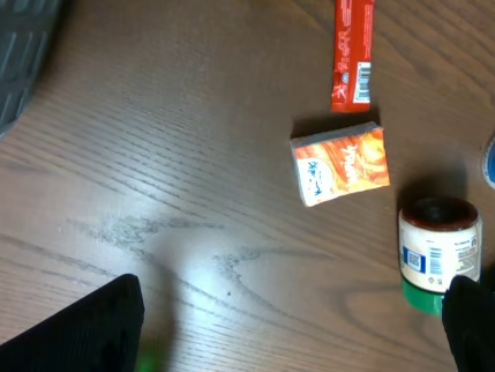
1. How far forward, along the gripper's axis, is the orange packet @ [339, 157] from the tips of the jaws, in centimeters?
19.5
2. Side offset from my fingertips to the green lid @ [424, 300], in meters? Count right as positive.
+0.116
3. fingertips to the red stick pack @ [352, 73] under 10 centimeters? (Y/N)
N
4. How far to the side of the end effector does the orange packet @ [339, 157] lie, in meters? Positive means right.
+0.039
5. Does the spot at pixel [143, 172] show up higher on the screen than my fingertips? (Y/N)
Y
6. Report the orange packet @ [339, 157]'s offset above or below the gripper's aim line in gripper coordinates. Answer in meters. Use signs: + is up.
-0.052
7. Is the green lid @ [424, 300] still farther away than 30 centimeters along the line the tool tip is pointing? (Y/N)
N
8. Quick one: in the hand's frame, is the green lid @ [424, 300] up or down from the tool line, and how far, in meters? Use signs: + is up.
-0.174
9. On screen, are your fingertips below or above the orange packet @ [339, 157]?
below
